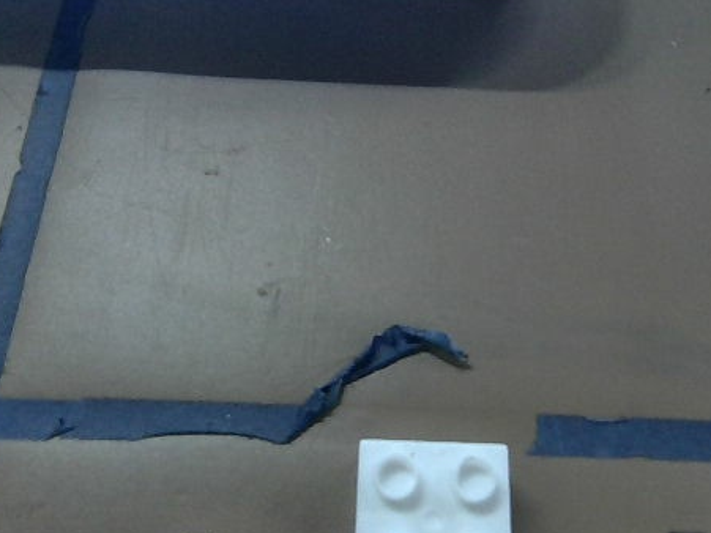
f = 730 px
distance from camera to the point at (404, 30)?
Approximately 22.7 cm.
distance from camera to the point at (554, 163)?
Approximately 20.7 cm.
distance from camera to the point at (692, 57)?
Approximately 22.3 cm.
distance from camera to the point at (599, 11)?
Approximately 23.1 cm.
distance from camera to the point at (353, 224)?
Approximately 20.0 cm.
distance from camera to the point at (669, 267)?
Approximately 19.3 cm.
